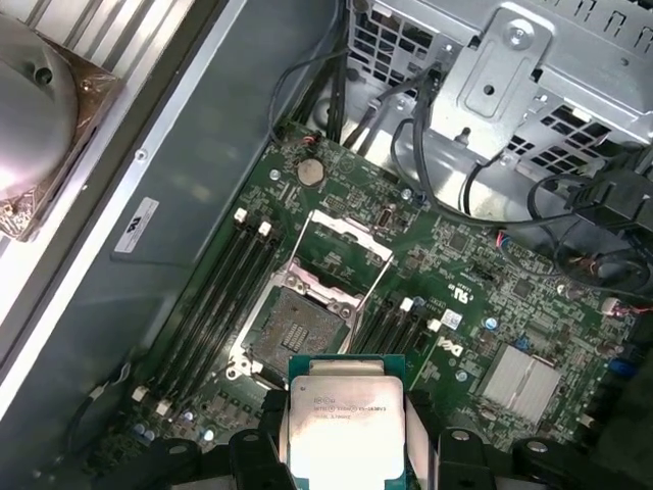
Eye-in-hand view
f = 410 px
The cpu cover seen at [352, 233] is at a depth of 30.5 cm.
Along the camera's viewing axis, the spot at [551, 368] is 29.0 cm out.
The z-distance from the camera to the spot at [318, 473] is 15.1 cm.
The distance between the camera and the spot at [228, 228] comes out to 30.9 cm.
The spot at [637, 421] sits 25.8 cm from the camera.
From the viewpoint of this photo, the spot at [353, 294] is 30.3 cm away.
The range from the camera to the spot at [492, 336] is 29.5 cm.
